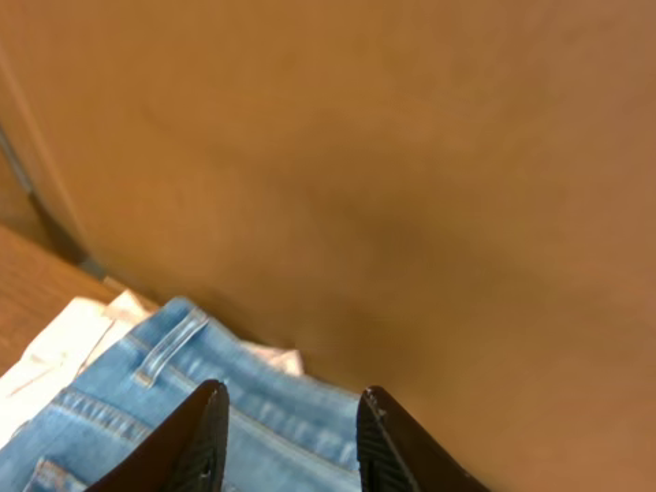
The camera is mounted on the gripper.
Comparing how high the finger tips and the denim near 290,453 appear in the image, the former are higher.
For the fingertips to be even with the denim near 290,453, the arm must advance 9 cm.
